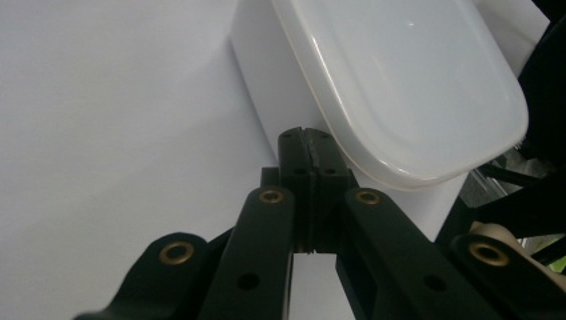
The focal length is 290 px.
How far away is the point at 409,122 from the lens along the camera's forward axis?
0.321ft

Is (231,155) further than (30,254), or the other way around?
(231,155)

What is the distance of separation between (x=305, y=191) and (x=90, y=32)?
0.12 m

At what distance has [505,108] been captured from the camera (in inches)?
4.52

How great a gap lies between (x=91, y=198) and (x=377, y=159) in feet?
0.34

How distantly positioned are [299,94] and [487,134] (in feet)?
0.23

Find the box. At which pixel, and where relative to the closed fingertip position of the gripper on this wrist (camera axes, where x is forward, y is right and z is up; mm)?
[401,86], offset (-6, 37, 21)

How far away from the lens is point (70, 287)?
9.8 centimetres

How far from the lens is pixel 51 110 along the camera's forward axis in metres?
0.11

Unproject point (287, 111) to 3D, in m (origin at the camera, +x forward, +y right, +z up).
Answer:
(0.124, 0.002, 0.021)

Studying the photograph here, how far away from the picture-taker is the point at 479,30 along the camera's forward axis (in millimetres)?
134

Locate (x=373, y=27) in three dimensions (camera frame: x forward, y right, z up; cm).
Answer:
(10.5, 3.3, 4.8)

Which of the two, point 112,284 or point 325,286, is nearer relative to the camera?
point 112,284

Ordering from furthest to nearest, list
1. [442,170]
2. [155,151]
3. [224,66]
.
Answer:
1. [224,66]
2. [155,151]
3. [442,170]

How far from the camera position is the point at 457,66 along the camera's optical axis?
4.64 inches

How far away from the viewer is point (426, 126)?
99 millimetres

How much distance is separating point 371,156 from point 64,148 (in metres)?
0.11

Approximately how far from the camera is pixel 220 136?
0.14m
